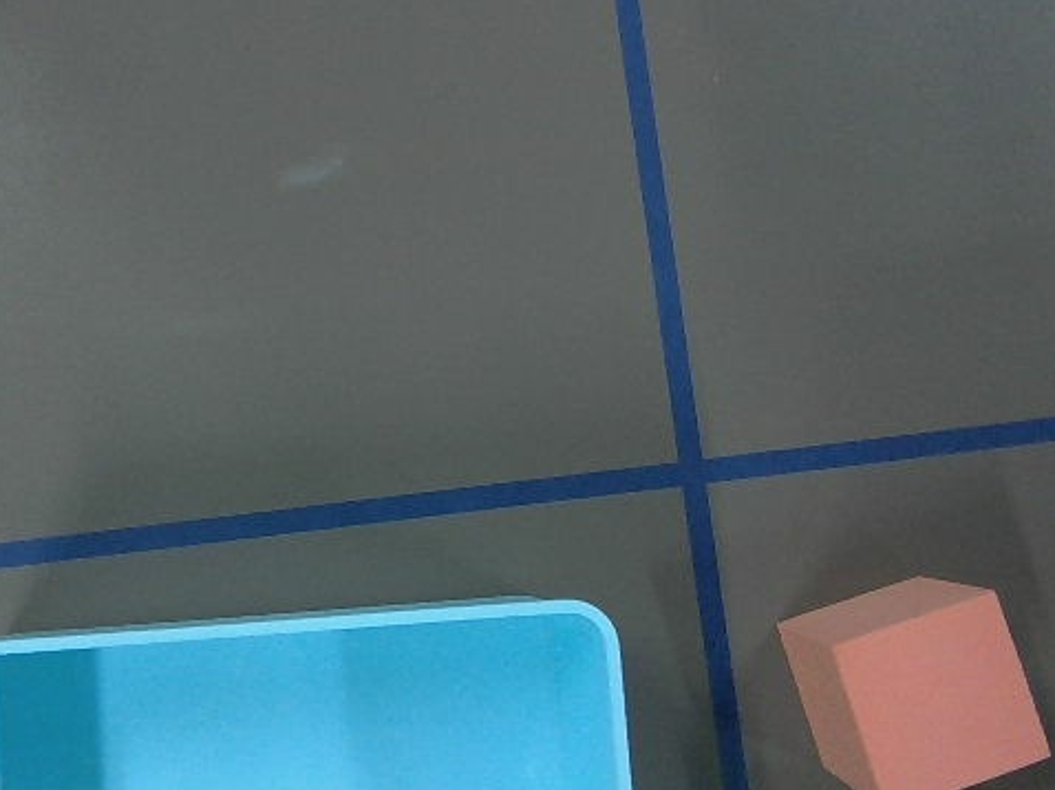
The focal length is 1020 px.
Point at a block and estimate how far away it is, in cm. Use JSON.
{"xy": [912, 682], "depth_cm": 35.7}
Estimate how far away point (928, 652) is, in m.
0.36
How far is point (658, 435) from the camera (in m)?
0.42
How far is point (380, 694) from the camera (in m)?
0.41
